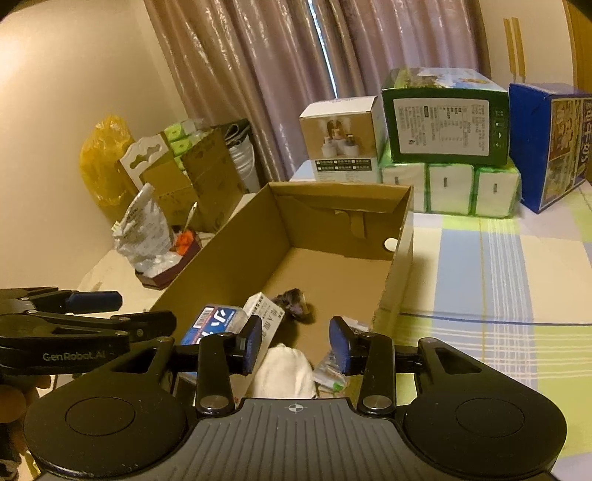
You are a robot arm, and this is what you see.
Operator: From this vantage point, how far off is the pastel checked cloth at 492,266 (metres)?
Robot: The camera is 0.334 metres from the pastel checked cloth at 492,266.
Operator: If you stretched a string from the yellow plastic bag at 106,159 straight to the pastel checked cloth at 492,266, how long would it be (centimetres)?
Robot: Looks like 154.1 centimetres.
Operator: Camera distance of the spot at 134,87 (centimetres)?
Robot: About 131.4 centimetres from the camera.
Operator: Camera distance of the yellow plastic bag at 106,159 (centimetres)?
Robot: 109.6 centimetres or so.
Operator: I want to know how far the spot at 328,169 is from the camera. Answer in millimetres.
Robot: I'd say 519 millimetres.
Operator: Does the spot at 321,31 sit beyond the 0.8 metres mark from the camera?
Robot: Yes.
